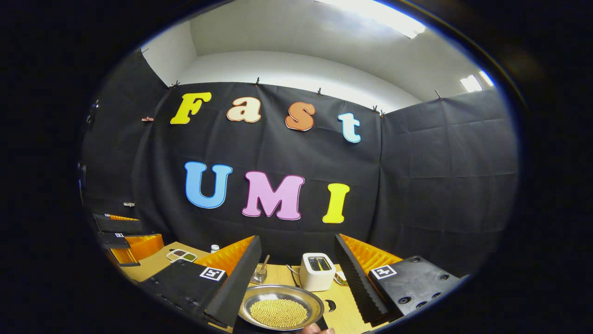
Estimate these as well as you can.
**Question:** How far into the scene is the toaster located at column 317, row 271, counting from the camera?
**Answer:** 18.8 in

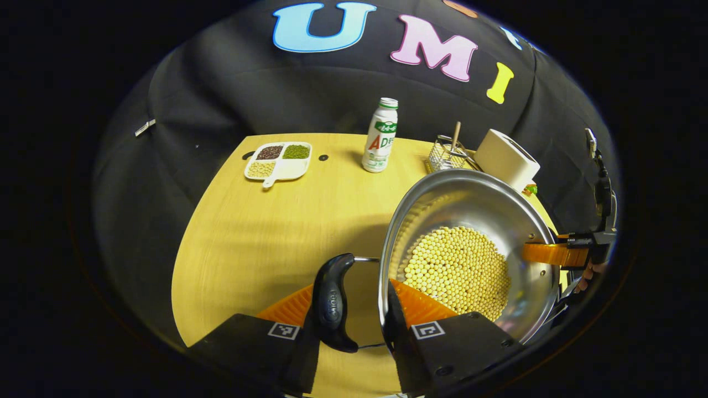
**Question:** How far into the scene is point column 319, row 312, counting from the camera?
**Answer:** 3.3 in

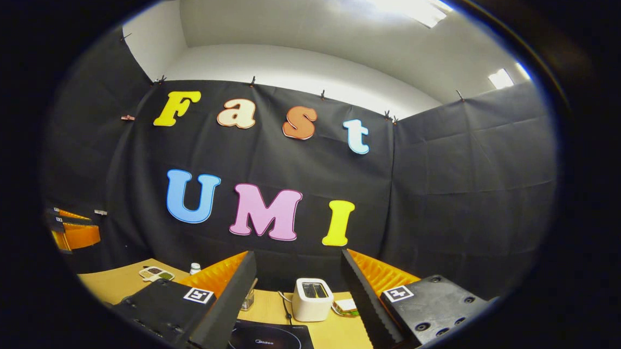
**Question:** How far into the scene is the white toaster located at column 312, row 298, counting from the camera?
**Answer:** 18.0 in

